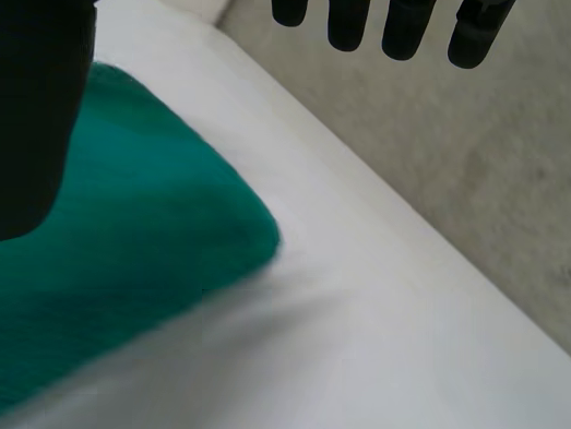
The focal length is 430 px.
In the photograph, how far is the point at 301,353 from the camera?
25.3 cm

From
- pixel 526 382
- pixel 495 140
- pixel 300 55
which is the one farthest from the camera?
pixel 300 55

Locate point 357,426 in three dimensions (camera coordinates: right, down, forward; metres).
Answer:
(0.038, 0.113, 0.235)

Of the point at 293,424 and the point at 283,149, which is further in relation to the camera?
the point at 283,149

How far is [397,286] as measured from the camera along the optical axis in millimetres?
403

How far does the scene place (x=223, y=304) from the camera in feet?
0.81

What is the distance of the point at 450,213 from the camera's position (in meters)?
0.65

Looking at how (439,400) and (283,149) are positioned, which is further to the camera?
(283,149)

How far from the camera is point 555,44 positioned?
56.7 cm

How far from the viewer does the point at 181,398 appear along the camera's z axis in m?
0.19

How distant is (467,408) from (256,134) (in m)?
0.34

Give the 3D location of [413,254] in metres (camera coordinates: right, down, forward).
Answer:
(0.146, 0.046, 0.500)

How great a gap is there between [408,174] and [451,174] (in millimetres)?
65

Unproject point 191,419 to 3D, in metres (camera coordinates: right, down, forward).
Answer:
(-0.040, 0.086, 0.182)

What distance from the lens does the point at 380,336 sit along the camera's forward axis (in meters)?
0.32

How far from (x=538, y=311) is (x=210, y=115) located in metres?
0.50

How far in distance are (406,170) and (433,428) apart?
0.47 m

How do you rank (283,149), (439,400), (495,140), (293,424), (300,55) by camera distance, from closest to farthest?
1. (293,424)
2. (439,400)
3. (283,149)
4. (495,140)
5. (300,55)

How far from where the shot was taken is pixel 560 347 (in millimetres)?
577

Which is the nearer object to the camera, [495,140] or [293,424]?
[293,424]

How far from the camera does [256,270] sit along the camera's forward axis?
0.28 metres

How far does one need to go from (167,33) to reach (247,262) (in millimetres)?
477

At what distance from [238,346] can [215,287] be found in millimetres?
38
